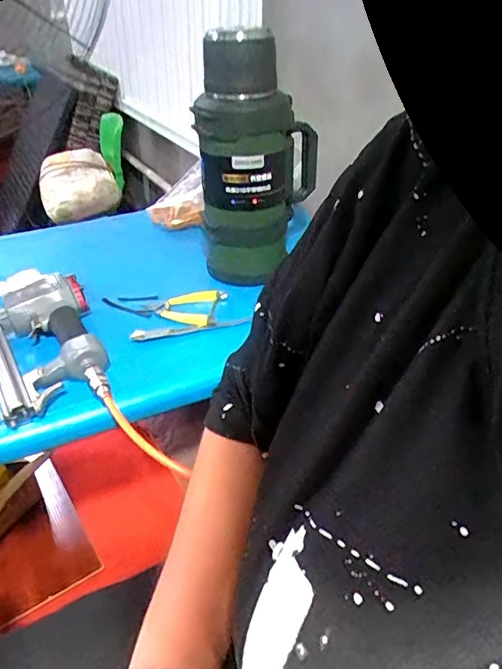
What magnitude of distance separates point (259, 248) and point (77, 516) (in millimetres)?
693

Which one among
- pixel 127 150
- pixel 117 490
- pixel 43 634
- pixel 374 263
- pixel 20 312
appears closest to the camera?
pixel 374 263

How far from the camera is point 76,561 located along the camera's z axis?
0.969 meters

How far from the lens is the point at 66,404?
2.010 feet

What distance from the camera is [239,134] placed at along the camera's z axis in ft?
2.341

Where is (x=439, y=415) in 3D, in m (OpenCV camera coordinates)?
(0.078, 0.033, 0.203)

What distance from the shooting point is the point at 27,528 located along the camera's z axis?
40.15 inches

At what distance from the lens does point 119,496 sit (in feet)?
3.545

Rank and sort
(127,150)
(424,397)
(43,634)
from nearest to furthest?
(424,397) → (43,634) → (127,150)

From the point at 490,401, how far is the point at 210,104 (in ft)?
2.146

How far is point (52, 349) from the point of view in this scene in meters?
0.726

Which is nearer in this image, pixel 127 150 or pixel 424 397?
pixel 424 397

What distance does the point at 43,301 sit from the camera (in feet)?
2.323

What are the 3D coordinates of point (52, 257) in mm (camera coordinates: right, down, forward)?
(-390, -151, 963)

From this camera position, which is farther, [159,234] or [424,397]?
[159,234]

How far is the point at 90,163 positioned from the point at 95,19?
1.069m

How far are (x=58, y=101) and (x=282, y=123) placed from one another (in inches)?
60.98

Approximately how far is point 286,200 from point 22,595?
85.3 cm

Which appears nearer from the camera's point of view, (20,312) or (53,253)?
(20,312)

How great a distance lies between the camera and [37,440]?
574mm

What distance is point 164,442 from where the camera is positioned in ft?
3.408

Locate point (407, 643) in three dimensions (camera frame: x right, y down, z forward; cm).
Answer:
(5.9, 11.7, 18.5)

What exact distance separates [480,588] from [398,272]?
13.4cm
